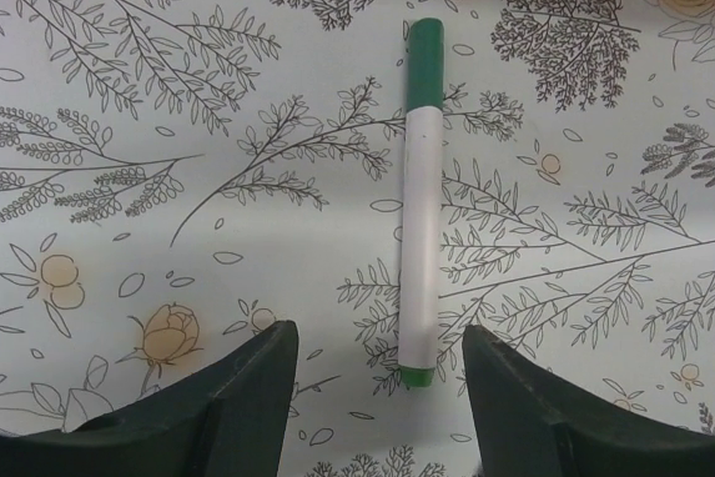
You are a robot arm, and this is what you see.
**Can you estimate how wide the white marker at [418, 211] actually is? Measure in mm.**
13 millimeters

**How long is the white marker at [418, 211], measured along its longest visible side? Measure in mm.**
125 millimeters

